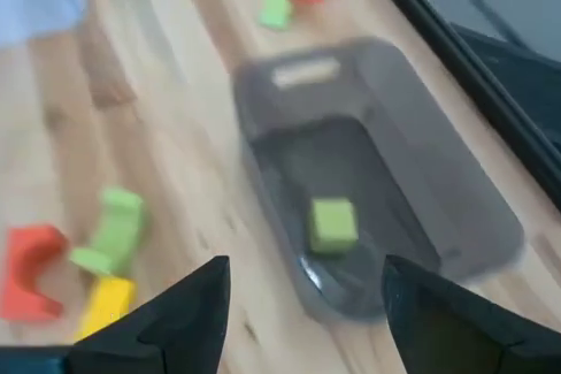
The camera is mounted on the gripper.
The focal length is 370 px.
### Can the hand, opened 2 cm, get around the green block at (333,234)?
no

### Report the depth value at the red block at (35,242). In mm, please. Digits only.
254

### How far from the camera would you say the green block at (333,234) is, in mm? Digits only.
271

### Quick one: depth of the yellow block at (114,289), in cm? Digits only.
25.2

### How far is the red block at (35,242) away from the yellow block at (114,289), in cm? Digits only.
6.4

